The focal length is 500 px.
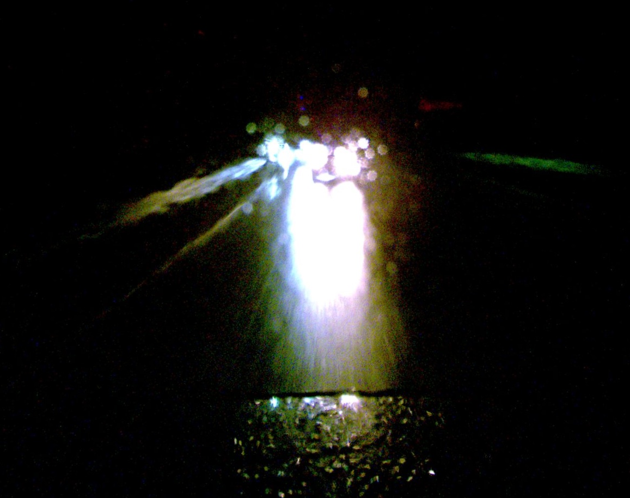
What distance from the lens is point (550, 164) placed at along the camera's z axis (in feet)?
47.5

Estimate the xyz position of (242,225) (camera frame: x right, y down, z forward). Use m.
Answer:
(-1.47, -0.46, 10.13)

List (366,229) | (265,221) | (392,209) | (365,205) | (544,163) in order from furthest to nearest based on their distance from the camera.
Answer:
(544,163)
(365,205)
(392,209)
(265,221)
(366,229)

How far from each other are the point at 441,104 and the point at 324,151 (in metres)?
56.6

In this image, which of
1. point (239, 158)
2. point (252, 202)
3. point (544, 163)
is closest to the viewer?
point (252, 202)

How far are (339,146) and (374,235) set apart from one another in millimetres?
13718

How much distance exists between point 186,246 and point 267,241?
134cm

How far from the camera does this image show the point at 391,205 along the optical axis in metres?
12.3

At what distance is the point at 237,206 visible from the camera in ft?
41.2

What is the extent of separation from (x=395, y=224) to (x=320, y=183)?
994 centimetres

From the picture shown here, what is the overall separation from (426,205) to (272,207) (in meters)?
3.85

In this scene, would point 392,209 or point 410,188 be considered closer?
point 392,209

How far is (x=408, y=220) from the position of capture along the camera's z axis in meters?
10.1

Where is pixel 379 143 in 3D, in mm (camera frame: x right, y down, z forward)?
(9671, -15495, 72399)

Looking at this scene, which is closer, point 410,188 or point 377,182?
point 410,188

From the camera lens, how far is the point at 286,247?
8.01 metres

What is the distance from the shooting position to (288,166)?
30131mm

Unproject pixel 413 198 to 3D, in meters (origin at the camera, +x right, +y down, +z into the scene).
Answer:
(2.69, -1.36, 13.55)

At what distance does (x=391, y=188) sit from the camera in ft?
52.7

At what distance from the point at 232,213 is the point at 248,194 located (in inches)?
153

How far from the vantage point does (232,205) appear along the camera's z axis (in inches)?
508

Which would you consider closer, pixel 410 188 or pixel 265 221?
pixel 265 221

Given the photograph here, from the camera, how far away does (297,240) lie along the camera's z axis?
849 centimetres
